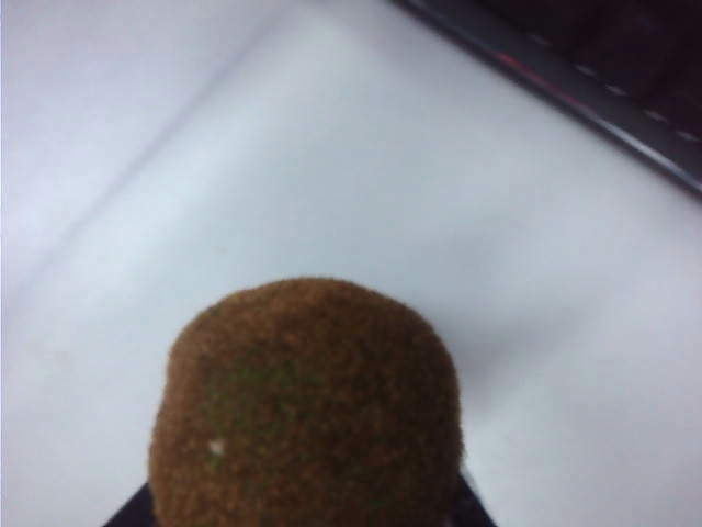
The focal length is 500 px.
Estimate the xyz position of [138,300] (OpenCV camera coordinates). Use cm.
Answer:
(-8.0, 1.4, 18.3)

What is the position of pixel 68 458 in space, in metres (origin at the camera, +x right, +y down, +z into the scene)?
(-0.108, 0.073, 0.187)

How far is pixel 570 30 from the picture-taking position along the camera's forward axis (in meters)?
0.137

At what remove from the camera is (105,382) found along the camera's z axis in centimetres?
18.5

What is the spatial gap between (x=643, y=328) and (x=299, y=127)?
136 mm

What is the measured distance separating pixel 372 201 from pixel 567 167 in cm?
6.7

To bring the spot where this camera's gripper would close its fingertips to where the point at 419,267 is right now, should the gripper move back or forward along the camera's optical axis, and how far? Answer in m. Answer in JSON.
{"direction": "forward", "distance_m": 0.078}

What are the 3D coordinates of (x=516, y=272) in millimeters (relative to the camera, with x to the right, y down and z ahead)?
(54, 4, 171)

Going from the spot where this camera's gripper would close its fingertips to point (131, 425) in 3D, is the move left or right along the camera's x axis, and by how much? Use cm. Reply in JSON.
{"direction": "left", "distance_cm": 7.4}

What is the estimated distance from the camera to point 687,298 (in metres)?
0.166

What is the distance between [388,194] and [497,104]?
4.8 cm

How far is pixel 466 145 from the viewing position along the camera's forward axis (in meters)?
0.172

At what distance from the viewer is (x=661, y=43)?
0.418 feet

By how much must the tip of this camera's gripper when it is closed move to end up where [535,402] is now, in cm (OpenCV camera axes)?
(7.0, 1.1, 7.5)

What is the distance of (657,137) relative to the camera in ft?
0.465

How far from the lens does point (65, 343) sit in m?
0.186

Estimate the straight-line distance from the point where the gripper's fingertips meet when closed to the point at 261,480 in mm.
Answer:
30

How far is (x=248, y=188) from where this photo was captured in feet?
0.586

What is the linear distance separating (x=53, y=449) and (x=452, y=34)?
0.685ft

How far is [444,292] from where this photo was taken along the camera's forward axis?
173mm

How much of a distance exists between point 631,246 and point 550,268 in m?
0.027

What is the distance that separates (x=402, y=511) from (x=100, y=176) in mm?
164
